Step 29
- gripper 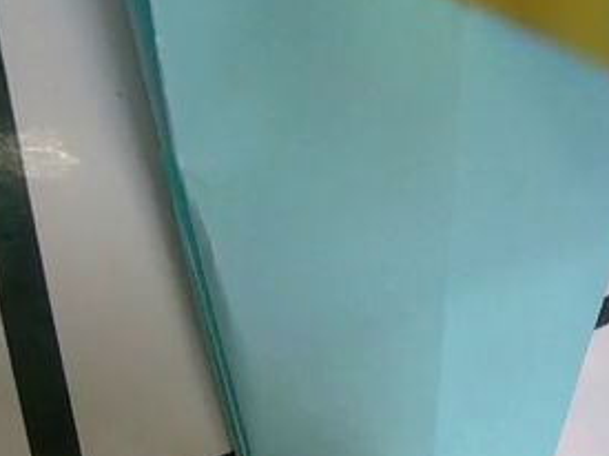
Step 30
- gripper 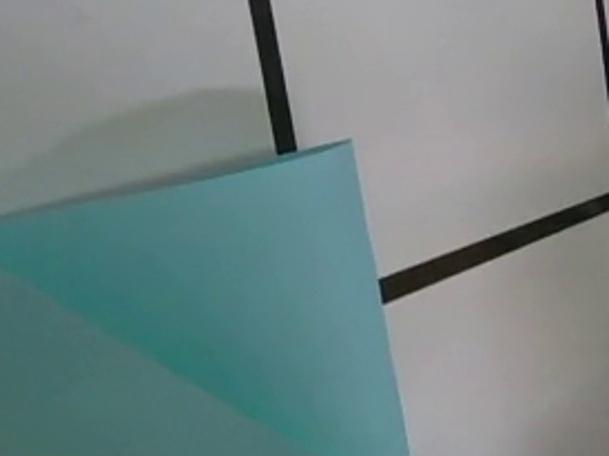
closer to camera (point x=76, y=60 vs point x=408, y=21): Point x=76, y=60
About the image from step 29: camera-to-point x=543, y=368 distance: 10.9 centimeters
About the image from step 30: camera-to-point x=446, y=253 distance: 14.3 centimeters
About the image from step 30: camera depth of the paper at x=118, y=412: 9.7 centimeters
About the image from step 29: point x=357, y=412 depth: 9.1 centimeters
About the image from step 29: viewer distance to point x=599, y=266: 11.6 centimeters
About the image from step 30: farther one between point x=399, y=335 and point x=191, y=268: Point x=399, y=335
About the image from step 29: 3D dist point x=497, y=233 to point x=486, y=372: 1.7 centimeters
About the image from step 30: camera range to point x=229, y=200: 11.0 centimeters
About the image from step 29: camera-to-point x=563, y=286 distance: 11.1 centimeters
